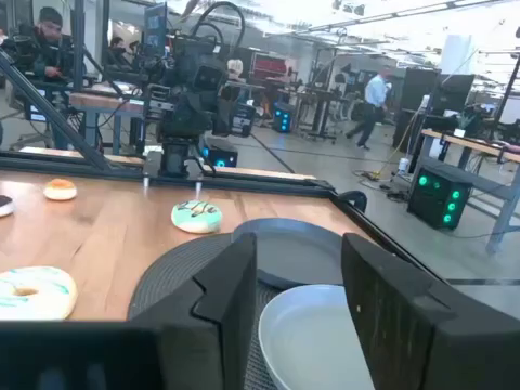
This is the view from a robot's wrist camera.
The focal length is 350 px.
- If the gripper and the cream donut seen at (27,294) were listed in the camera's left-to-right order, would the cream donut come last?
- No
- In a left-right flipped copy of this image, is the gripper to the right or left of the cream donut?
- Left
